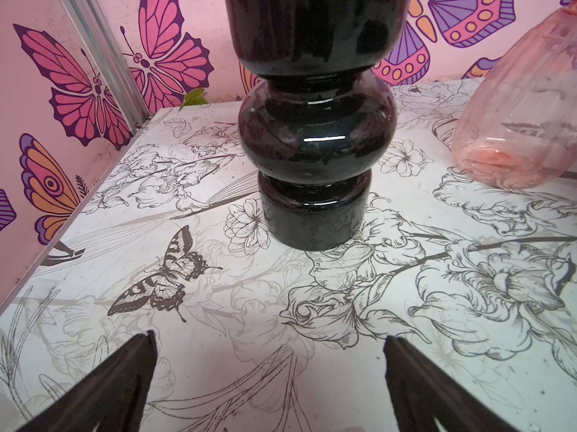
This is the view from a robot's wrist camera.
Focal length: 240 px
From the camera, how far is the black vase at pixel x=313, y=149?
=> 13.9 cm.
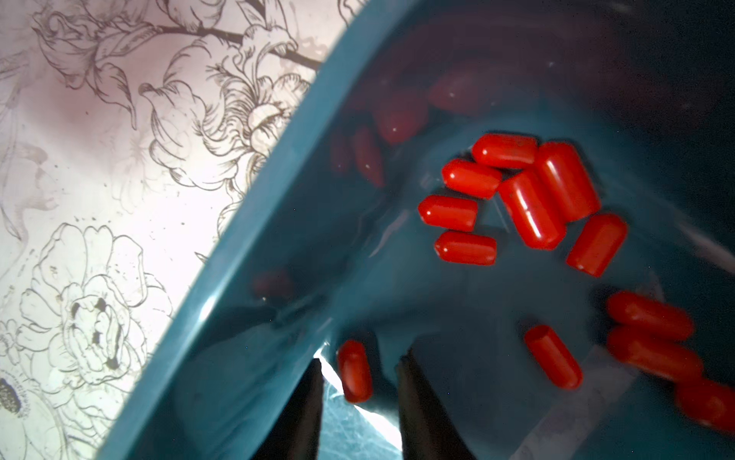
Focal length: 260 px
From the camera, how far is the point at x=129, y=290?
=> 13.1 cm.
